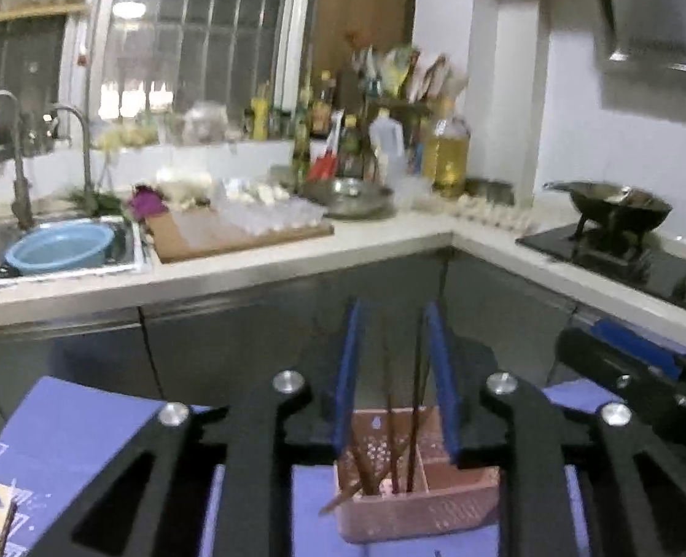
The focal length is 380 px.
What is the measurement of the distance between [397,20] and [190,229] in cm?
116.9

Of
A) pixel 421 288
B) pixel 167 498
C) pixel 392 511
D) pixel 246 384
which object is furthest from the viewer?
pixel 421 288

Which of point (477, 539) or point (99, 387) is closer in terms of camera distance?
point (477, 539)

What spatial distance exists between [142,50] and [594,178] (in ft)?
5.120

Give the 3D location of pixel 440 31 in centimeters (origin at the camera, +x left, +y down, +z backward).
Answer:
(-33.0, -87.3, -111.3)

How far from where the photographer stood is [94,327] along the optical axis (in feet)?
1.799

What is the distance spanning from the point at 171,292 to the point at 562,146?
4.054 feet

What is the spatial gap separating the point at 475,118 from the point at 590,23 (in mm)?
555

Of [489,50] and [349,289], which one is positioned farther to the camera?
[489,50]

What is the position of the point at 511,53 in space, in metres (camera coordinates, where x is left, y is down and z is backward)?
(-0.571, -0.770, -1.052)

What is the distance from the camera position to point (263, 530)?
5.0 centimetres

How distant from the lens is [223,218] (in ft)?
2.712

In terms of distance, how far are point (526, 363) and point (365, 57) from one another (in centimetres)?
99.3

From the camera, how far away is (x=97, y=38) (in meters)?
0.799

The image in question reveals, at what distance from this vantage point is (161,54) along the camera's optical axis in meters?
1.005

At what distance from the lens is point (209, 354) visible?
2.246 feet

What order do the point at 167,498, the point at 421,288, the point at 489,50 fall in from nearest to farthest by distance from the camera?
the point at 167,498, the point at 421,288, the point at 489,50

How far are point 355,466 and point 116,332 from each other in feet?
1.549

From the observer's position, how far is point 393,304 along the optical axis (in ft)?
3.009

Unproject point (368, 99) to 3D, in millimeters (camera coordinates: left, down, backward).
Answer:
(-69, -547, -1078)

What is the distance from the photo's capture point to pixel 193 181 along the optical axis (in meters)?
0.943

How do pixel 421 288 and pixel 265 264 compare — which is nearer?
pixel 265 264

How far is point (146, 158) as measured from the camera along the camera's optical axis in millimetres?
929
